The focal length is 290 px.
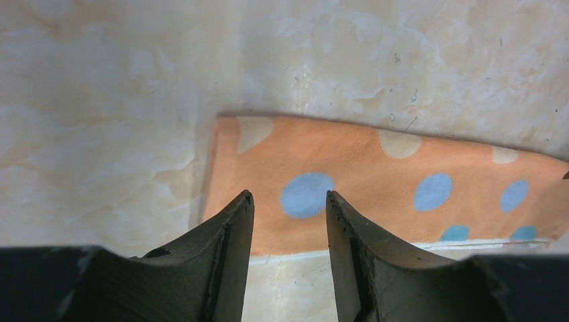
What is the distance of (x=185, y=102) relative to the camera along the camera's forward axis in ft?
0.587

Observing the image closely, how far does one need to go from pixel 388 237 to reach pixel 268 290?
8.37 inches

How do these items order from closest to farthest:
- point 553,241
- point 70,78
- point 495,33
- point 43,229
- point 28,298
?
point 28,298, point 70,78, point 43,229, point 495,33, point 553,241

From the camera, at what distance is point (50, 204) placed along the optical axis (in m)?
0.176

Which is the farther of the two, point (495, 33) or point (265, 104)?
point (495, 33)

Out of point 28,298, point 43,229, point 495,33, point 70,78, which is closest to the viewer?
point 28,298

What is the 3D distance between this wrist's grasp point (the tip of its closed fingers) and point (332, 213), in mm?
33

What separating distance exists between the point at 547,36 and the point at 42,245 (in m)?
0.431

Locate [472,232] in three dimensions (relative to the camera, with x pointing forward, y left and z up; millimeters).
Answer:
(344, -220, -86)

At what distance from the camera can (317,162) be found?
227 millimetres

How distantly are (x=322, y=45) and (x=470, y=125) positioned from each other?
0.569ft

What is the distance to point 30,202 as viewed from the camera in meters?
0.172

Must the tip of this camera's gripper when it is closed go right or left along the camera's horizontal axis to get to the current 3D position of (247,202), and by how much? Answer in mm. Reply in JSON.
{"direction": "left", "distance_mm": 18}

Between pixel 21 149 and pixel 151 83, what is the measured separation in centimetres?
7.9

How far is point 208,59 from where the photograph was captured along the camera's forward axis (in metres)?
0.173

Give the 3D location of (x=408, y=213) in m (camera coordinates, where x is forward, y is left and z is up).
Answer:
(0.291, -0.121, -0.053)

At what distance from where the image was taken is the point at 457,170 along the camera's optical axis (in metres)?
0.289

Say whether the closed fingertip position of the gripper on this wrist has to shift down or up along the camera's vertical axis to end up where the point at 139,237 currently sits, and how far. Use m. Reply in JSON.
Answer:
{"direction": "down", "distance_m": 0.035}

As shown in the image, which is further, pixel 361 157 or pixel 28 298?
pixel 361 157

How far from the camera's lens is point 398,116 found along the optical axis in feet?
0.783

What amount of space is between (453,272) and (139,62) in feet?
0.582

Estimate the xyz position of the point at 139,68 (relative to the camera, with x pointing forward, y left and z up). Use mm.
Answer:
(163, 85, 52)

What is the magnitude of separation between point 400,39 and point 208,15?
0.136 m

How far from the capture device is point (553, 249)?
427 mm

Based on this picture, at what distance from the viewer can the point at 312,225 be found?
0.254m

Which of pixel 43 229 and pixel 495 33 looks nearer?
pixel 43 229

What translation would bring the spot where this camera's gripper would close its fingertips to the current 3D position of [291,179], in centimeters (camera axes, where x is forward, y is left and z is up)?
(7.8, -0.2, 0.5)
